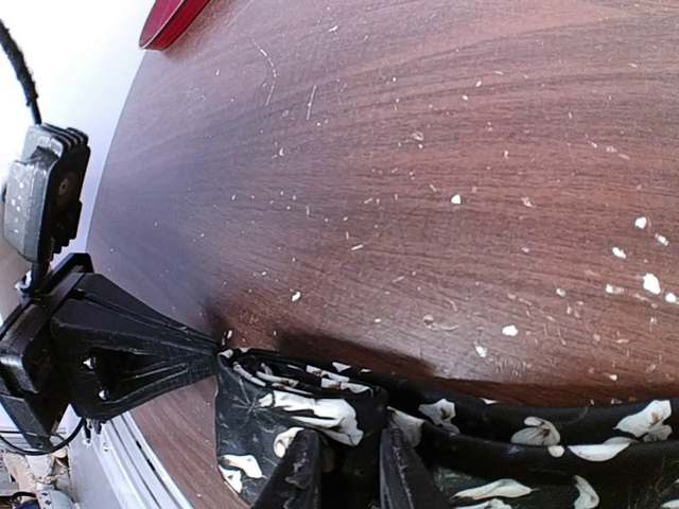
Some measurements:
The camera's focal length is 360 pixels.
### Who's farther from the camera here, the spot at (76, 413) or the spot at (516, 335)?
The spot at (76, 413) is the farther one.

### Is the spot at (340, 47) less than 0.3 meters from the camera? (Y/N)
Y.

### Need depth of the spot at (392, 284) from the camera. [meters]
Roughly 0.114 meters from the viewpoint.

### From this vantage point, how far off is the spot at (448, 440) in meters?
It's 0.081 meters away.

